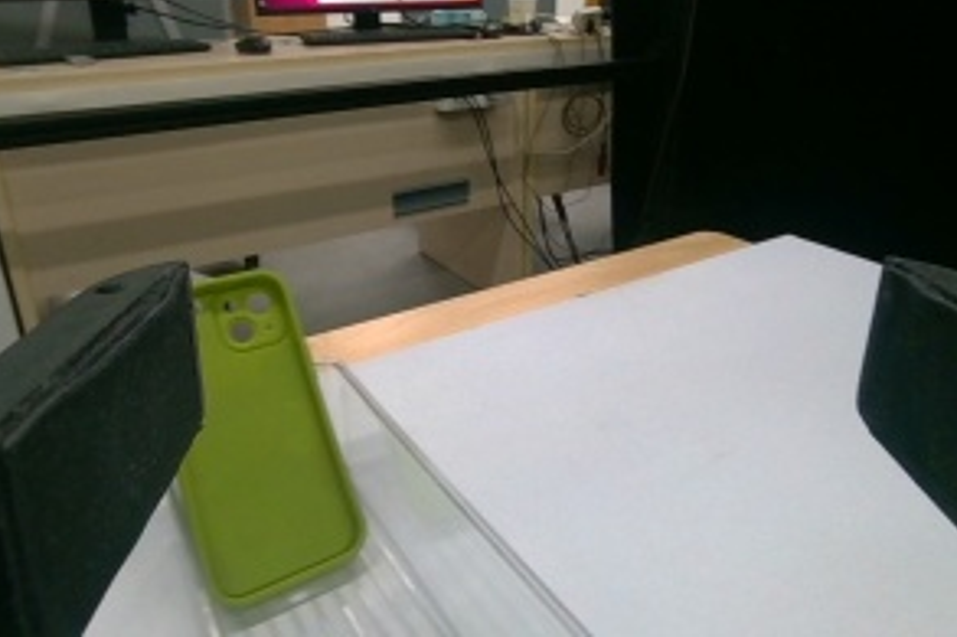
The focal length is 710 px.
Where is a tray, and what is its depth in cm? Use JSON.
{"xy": [455, 560], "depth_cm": 28.2}
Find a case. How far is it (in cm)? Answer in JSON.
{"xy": [266, 449], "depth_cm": 34.0}
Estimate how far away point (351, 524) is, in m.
0.338
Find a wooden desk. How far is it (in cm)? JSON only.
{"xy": [253, 164], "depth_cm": 150.6}
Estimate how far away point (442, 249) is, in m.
2.274
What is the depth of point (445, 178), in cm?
176.4
